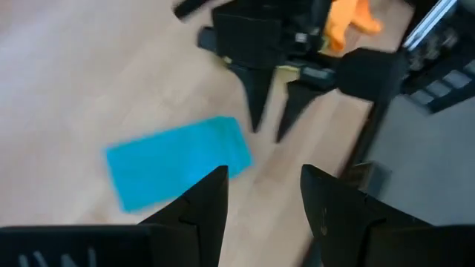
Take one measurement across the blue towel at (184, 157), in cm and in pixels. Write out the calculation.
True span ~ 16.5 cm
Opposite edges: (113, 182), (242, 138)
Apparent span = sqrt((242 - 113)**2 + (182 - 138)**2) = 136 px
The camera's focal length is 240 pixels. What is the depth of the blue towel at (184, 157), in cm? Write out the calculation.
Distance from the camera = focal length * true span / apparent span = 240 * 16.5 / 136 = 29.1 cm
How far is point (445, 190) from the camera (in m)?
1.322
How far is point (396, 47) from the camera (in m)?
0.454
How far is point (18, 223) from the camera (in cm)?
25.0
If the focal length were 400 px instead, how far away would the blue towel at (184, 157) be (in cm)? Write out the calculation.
Distance from the camera = focal length * true span / apparent span = 400 * 16.5 / 136 = 48.5 cm
